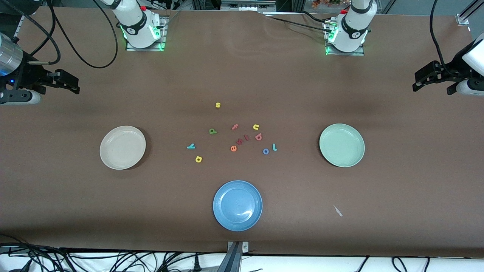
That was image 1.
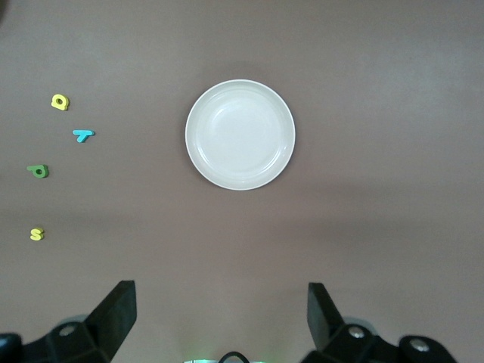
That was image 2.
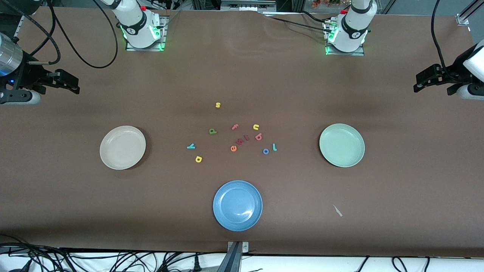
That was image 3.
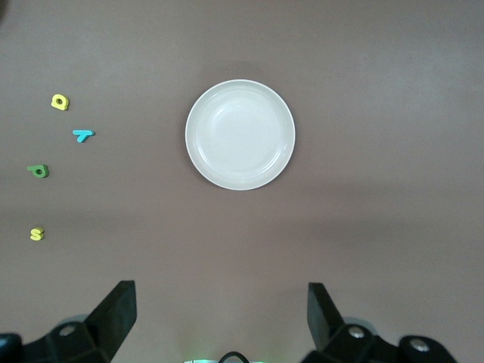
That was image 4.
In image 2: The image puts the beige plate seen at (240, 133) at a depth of 546 mm.
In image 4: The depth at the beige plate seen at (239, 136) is 546 mm.
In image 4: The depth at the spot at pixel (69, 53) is 510 mm.
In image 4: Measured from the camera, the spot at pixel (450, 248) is 611 mm away.
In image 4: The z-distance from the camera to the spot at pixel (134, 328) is 644 mm.
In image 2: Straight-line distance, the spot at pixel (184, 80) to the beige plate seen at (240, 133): 139 mm.
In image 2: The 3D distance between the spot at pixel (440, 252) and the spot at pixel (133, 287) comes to 666 mm.
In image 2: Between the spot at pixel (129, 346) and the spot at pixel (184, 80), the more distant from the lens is the spot at pixel (129, 346).
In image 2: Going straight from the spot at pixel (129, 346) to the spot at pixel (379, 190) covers 639 mm.
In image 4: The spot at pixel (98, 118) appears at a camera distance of 538 mm.
